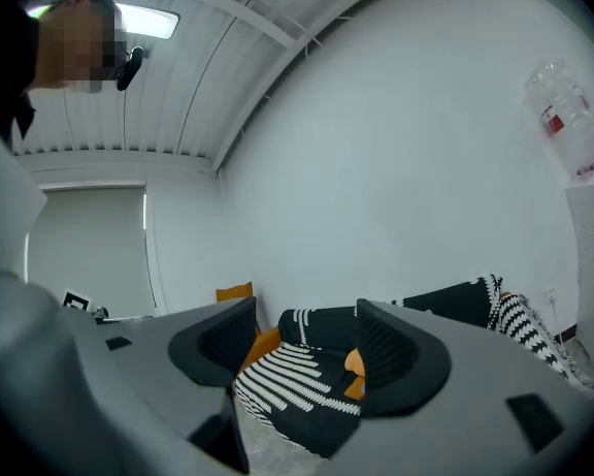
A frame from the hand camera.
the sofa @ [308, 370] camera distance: 80.7 cm
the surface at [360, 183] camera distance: 83.8 cm
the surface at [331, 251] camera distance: 102.6 cm
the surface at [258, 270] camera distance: 168.2 cm
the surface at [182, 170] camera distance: 182.3 cm
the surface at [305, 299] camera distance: 123.7 cm
